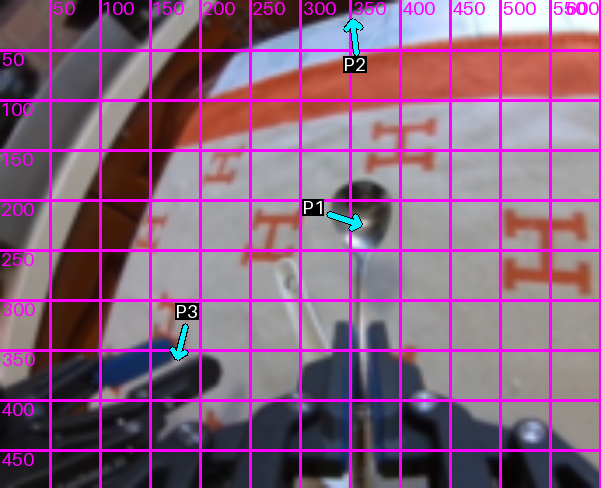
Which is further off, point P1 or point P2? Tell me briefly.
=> Probably point P2.
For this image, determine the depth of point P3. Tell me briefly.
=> 9.9 inches from the camera.
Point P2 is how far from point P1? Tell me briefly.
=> Straight line: 11.8 inches.
